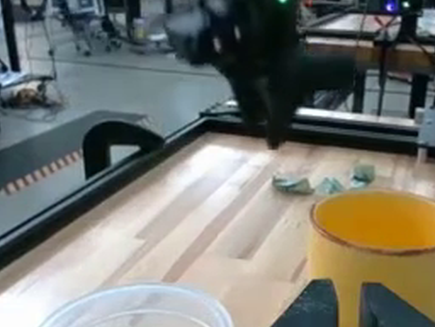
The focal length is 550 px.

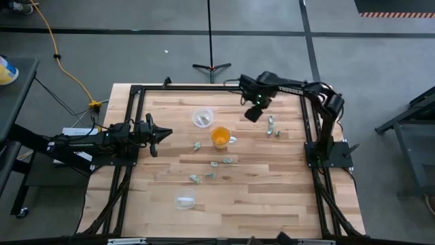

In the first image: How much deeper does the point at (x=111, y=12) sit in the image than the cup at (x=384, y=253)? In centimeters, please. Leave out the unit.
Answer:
458.1
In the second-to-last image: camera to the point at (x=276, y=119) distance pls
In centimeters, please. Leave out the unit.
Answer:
49.3
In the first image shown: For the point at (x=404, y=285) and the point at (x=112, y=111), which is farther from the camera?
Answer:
point at (x=112, y=111)
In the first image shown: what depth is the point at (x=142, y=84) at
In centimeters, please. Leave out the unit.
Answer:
422.0
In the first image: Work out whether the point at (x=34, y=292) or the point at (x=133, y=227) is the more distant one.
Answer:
point at (x=133, y=227)
